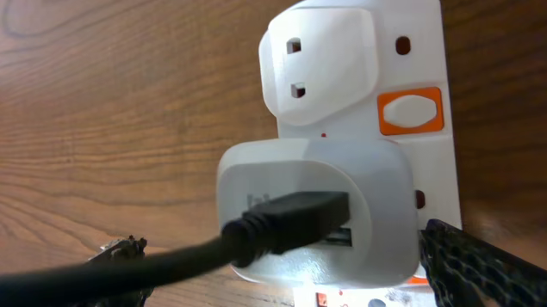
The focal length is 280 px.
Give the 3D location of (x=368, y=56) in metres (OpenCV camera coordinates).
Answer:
(0.034, -0.035, 0.099)

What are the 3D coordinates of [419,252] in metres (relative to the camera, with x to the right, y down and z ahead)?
(0.042, 0.028, 0.080)

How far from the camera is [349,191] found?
0.075 meters

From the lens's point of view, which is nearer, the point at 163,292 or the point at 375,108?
the point at 375,108

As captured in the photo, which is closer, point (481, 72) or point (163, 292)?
point (481, 72)

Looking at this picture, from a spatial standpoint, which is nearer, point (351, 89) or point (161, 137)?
point (351, 89)

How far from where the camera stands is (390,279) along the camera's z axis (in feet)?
0.257

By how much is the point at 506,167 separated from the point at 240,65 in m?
0.133

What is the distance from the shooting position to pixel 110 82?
22.1 centimetres

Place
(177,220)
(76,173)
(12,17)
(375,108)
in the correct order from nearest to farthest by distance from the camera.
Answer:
(375,108), (177,220), (76,173), (12,17)

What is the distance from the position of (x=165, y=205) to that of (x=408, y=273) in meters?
0.164

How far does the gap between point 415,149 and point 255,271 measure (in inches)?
2.72

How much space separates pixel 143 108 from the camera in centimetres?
20.3

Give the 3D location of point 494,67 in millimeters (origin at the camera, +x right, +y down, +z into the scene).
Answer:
(84, -33, 105)

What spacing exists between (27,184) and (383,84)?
0.375 m

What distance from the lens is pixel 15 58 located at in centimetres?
30.0

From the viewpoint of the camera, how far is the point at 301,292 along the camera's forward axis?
0.123 meters

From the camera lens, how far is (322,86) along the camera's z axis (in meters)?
0.107

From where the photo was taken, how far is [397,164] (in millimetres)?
77

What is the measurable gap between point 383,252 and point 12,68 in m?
0.410

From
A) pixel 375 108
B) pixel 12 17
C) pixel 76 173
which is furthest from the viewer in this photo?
pixel 12 17

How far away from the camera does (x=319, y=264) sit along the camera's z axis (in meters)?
0.081

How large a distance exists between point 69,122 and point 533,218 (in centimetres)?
32.5
